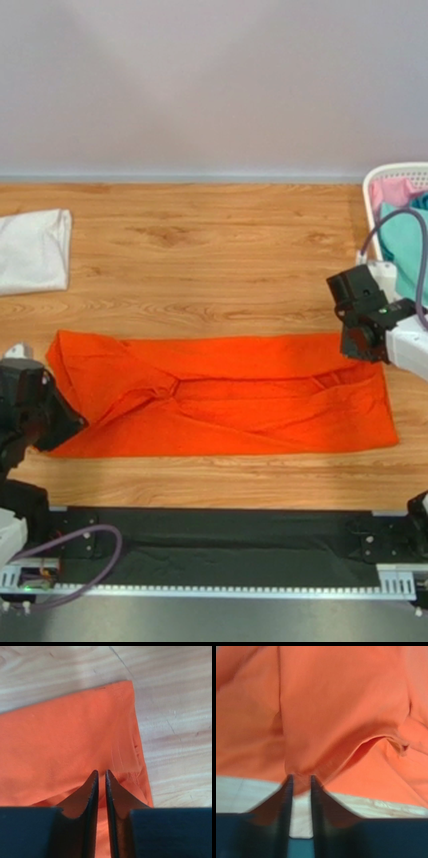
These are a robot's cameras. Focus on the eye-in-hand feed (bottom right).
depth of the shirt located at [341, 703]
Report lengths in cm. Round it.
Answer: 20 cm.
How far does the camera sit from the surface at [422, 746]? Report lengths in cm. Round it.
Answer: 33 cm.
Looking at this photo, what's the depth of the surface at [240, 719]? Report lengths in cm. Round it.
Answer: 16 cm.
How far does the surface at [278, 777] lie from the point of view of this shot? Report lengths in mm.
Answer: 210 mm.
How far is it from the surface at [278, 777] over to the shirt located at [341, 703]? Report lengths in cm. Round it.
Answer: 10 cm.
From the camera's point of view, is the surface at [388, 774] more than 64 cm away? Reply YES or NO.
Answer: NO.
